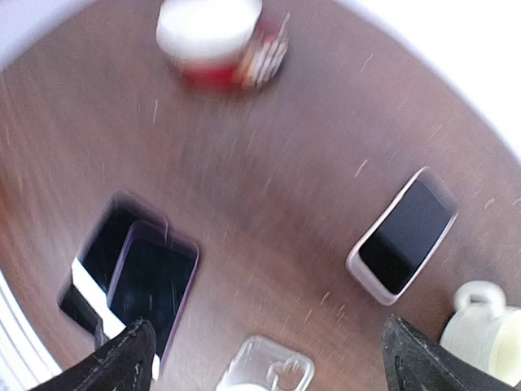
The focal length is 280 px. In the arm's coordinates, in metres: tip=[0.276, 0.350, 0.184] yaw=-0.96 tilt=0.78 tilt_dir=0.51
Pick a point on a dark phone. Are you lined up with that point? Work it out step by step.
Dark phone: pixel (395, 250)
Where the gripper would land if it went straight down: (252, 312)
Offset right in the picture: about 0.162 m
Offset up in the picture: about 0.057 m
Picture right, in the arm's axes = (cos(yaw), sin(yaw)) = (cos(-0.96), sin(-0.96)) = (0.574, -0.819)
Picture up, in the arm's axes = (-sin(yaw), cos(yaw)) = (0.819, 0.574)
Move = offset right * picture right + offset up * picture up = 0.162 * (0.574, -0.819) + 0.057 * (0.819, 0.574) = (0.140, -0.100) m
Target = tip + move = (0.276, 0.350) + (0.140, -0.100) = (0.416, 0.250) m
Length of the move = sqrt(0.140^2 + (-0.100)^2) = 0.172 m
Lined up (within 0.02 m)? 0.172 >= 0.02, so no
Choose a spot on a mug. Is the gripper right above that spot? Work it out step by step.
Mug: pixel (482, 334)
Where the gripper would land if it went straight down: (252, 312)
Offset right in the picture: about 0.242 m
Offset up in the picture: about -0.054 m
Picture right, in the arm's axes = (cos(yaw), sin(yaw)) = (cos(-0.96), sin(-0.96)) = (0.574, -0.819)
Picture up, in the arm's axes = (-sin(yaw), cos(yaw)) = (0.819, 0.574)
Move = offset right * picture right + offset up * picture up = 0.242 * (0.574, -0.819) + (-0.054) * (0.819, 0.574) = (0.095, -0.229) m
Target = tip + move = (0.276, 0.350) + (0.095, -0.229) = (0.371, 0.121) m
Length of the move = sqrt(0.095^2 + (-0.229)^2) = 0.248 m
Lined up (within 0.02 m)? 0.248 >= 0.02, so no
